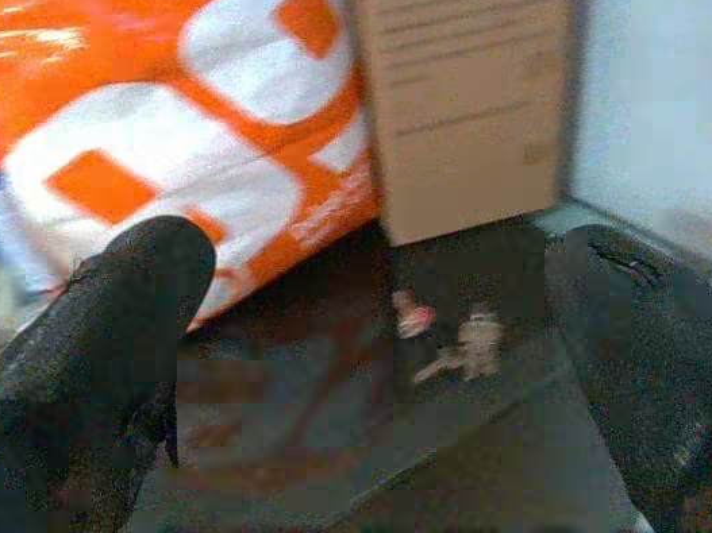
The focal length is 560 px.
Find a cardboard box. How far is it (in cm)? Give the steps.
Position in the image: (465, 49)
Opposite edges: (364, 65), (569, 65)
Size in the image = 569 − 364 = 205 px
Real size ≈ 17.5 cm
Distance from the camera = focal length × real size / size in the image = 560 × 17.5 / 205 = 47.8 cm
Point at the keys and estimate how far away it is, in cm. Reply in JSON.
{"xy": [457, 350], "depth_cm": 41.2}
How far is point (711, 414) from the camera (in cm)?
6.1
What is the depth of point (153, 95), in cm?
38.5
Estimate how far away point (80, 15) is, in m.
0.36
